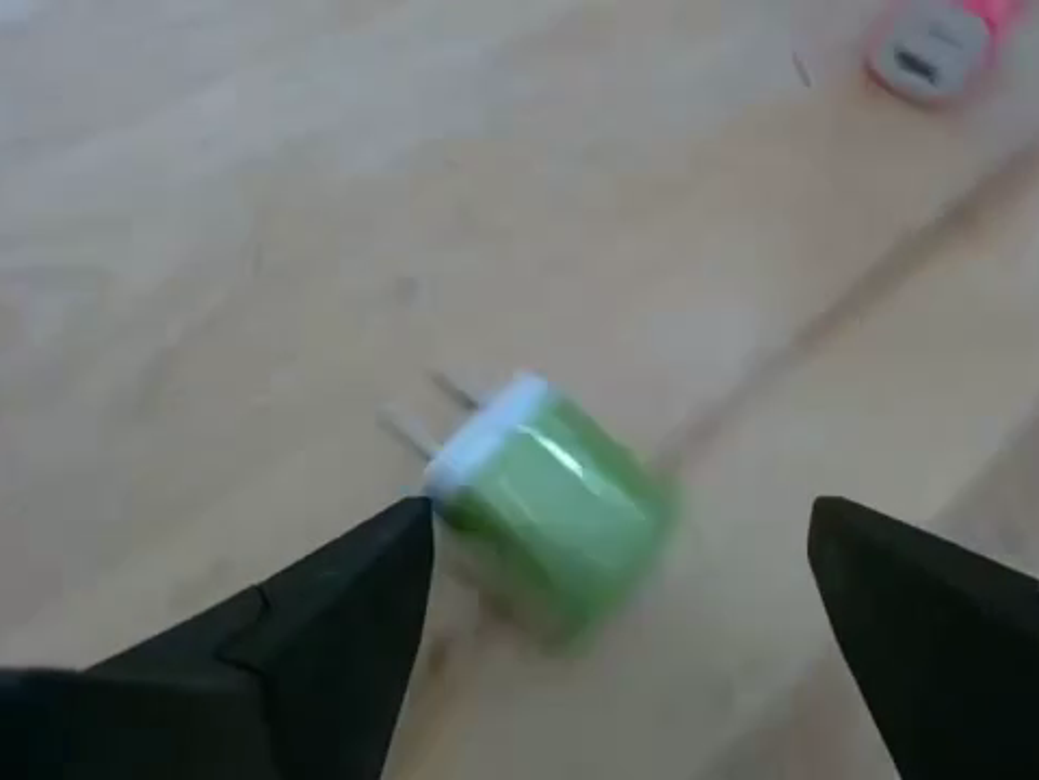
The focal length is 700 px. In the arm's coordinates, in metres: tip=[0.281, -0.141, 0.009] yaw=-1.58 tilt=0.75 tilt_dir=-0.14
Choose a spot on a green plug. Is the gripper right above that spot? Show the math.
Green plug: at (553, 503)
Spot straight below the gripper: (618, 520)
Error right in the picture ≈ -0.010 m
Error up in the picture ≈ 0.002 m
Picture right, in the arm's axes = (cos(yaw), sin(yaw)) = (cos(-1.58), sin(-1.58)) = (-0.009, -1.000)
Picture up, in the arm's axes = (-sin(yaw), cos(yaw)) = (1.000, -0.009)
Move = error right × picture right + error up × picture up = -0.010 × (-0.009, -1.000) + 0.002 × (1.000, -0.009) = (0.002, 0.010) m
Target = tip + move = (0.281, -0.141) + (0.002, 0.010) = (0.283, -0.131) m
Length of the move = √(0.002² + 0.010²) = 0.010 m
Lined up (within 0.02 m)? 0.010 < 0.02, so yes
